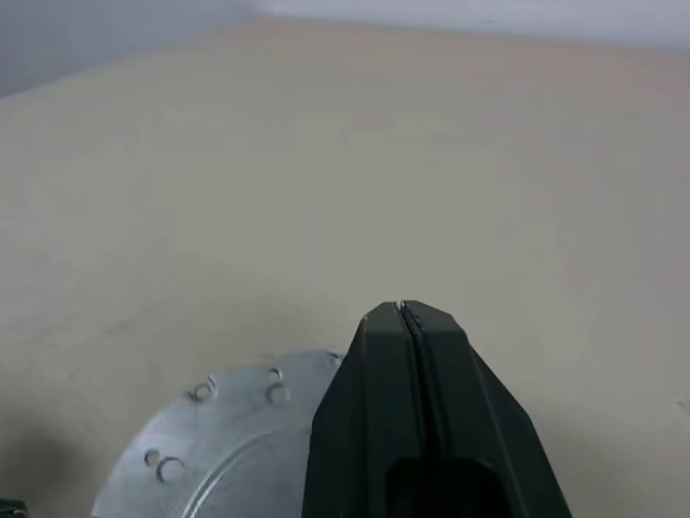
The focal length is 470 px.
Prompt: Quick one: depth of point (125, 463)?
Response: 9.7 cm

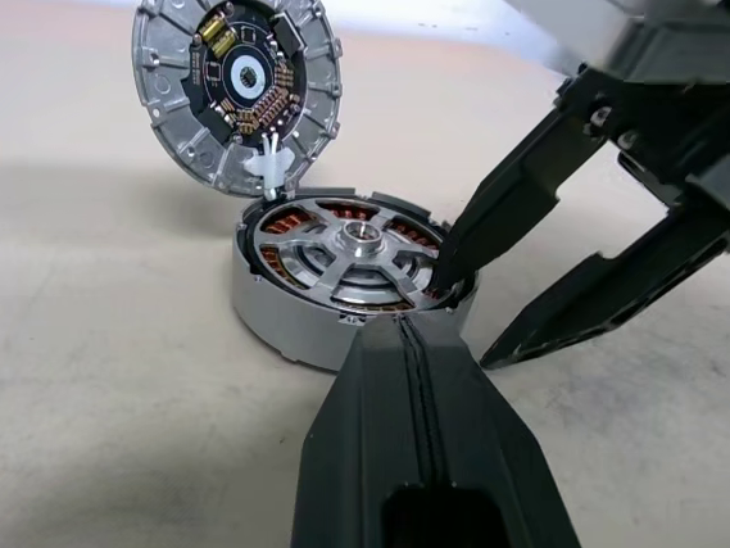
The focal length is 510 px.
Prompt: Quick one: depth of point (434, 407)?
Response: 6.7 cm

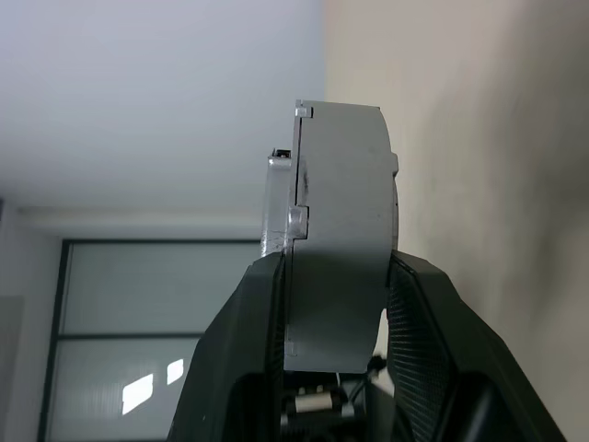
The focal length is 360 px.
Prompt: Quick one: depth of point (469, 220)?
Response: 20.7 cm

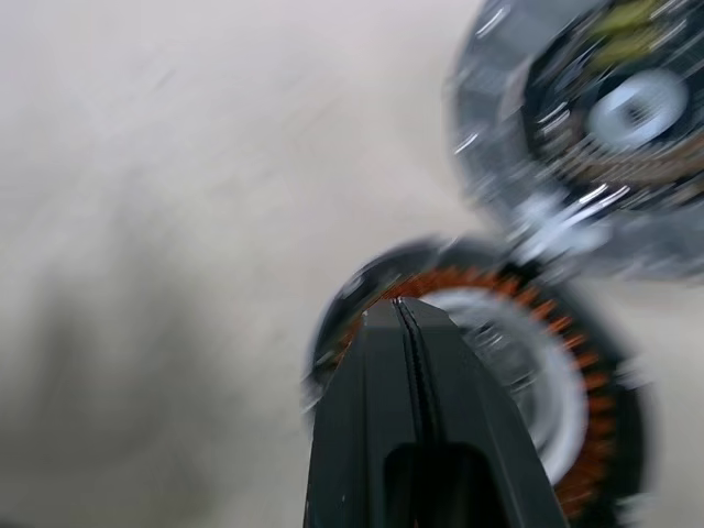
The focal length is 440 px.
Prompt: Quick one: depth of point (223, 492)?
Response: 12.6 cm

